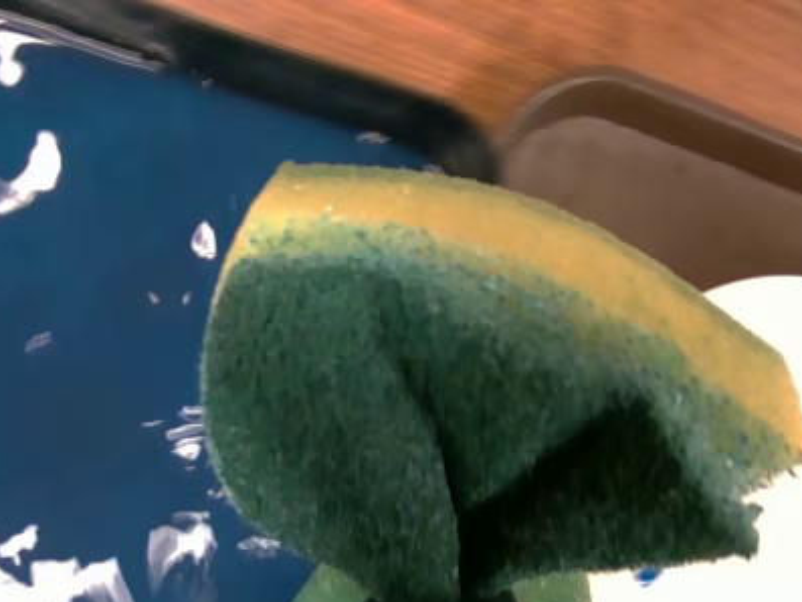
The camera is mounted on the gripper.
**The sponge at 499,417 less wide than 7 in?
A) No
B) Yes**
B

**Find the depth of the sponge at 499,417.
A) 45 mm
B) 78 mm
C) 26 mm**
B

